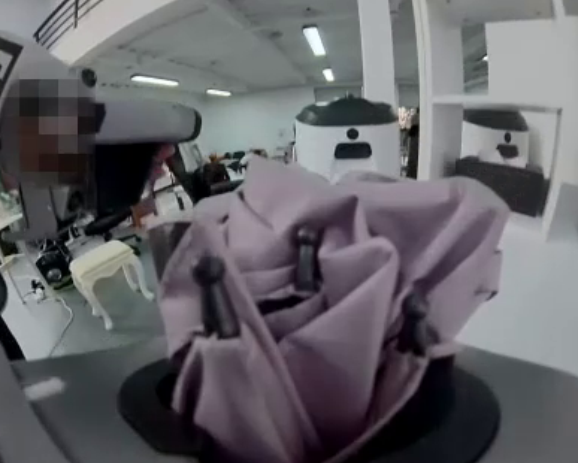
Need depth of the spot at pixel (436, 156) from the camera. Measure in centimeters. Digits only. 44.3
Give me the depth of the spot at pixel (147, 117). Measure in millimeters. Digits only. 119
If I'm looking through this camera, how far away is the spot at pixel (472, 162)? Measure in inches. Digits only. 15.9
